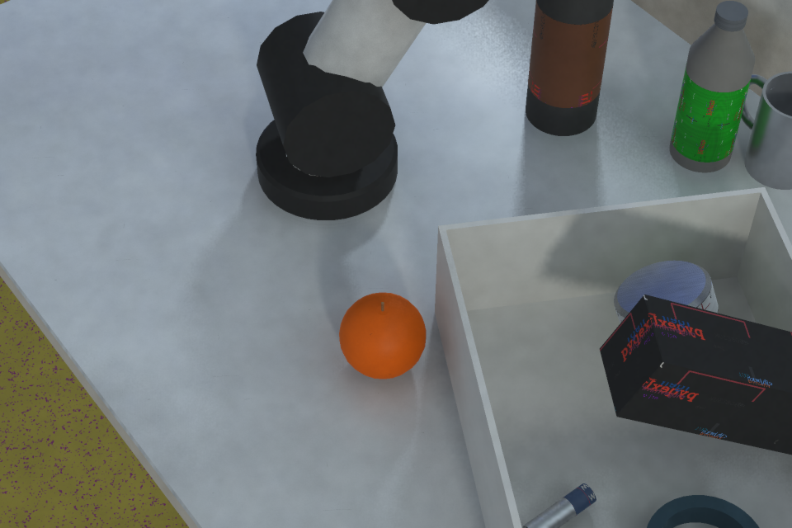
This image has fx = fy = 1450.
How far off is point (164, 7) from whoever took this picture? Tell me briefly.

The distance between the lens and point (164, 7) is 1.66 m.

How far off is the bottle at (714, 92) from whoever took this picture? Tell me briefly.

The distance between the lens and the bottle at (714, 92) is 1.41 m.

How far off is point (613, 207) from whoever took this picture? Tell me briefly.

The distance between the lens and point (613, 207) is 1.29 m.

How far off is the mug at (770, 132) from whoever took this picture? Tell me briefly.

The distance between the lens and the mug at (770, 132) is 1.43 m.

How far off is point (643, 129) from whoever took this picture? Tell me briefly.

The distance between the lens and point (643, 129) is 1.53 m.

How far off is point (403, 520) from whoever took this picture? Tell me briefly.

The distance between the lens and point (403, 520) is 1.22 m.

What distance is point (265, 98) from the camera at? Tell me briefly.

Point (265, 98) has a depth from the camera of 1.56 m.

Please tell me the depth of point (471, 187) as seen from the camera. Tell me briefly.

The z-distance from the camera to point (471, 187) is 1.48 m.

